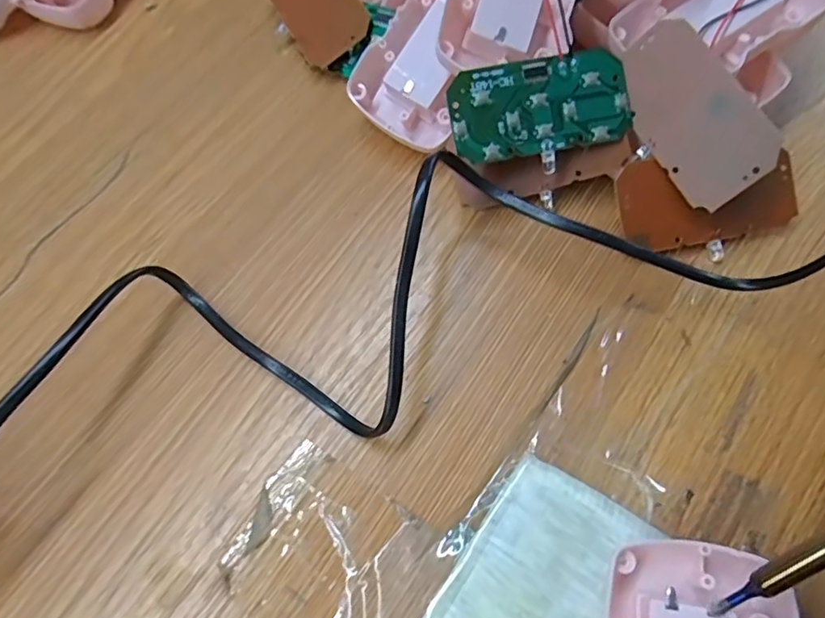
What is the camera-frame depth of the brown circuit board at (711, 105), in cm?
22.6
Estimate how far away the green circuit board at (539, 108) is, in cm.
23.4
